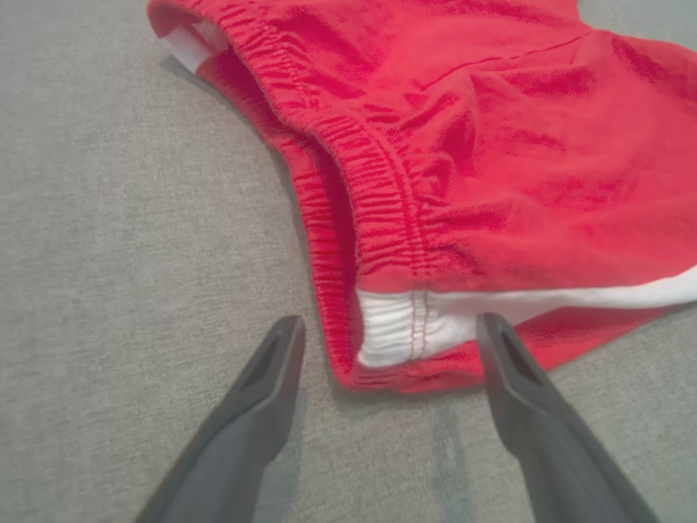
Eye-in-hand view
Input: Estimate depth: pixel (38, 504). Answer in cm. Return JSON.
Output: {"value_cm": 10.9}
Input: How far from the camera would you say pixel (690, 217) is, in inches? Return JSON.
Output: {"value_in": 6.8}
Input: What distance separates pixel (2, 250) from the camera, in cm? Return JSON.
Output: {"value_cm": 14.7}
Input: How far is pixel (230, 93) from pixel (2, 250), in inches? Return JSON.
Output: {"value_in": 4.1}
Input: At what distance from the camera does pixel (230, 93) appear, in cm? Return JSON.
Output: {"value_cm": 19.8}
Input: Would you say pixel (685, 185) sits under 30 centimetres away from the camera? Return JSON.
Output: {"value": true}
